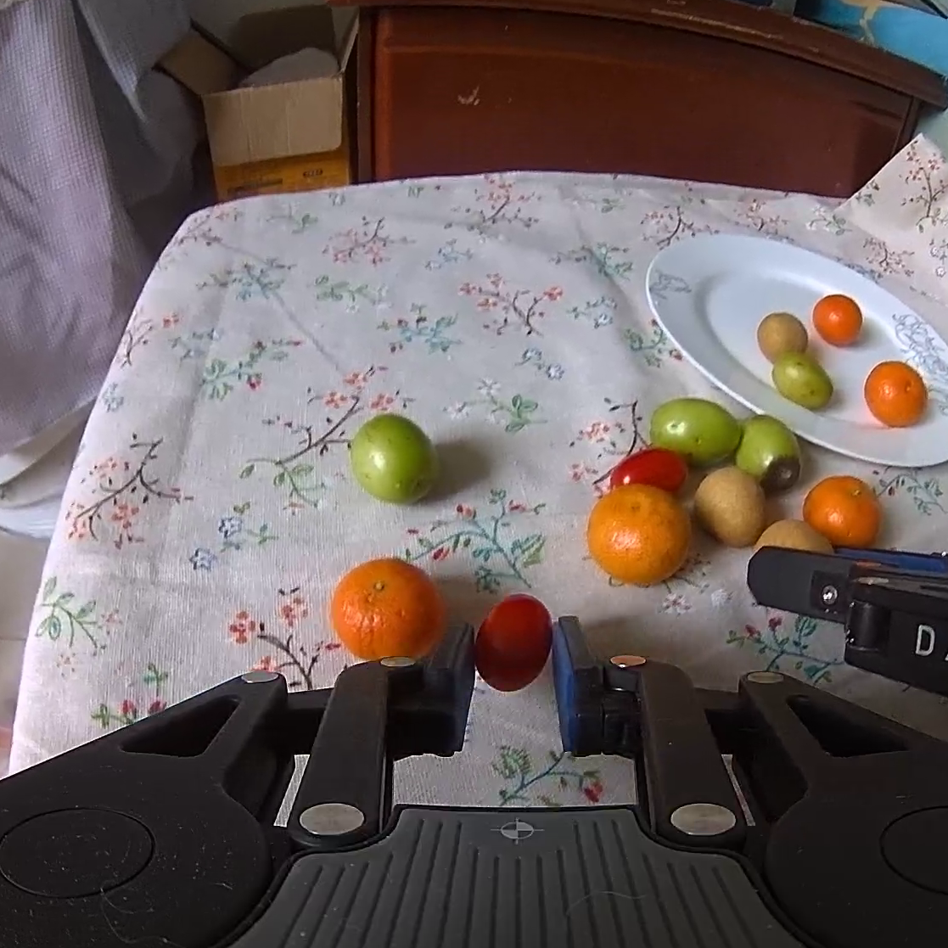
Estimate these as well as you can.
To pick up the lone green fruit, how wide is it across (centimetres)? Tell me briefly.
The lone green fruit is approximately 3.3 cm in width.
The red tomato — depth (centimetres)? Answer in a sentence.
In this image, the depth of the red tomato is roughly 14.4 cm.
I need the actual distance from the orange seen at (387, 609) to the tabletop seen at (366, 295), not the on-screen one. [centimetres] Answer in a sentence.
The Euclidean distance from the orange to the tabletop measures 20.3 cm.
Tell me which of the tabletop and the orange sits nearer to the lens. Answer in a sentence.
Depth-wise, of the tabletop and the orange, the nearer is the orange.
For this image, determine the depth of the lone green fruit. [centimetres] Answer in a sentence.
The distance between the lens and the lone green fruit is 21.2 cm.
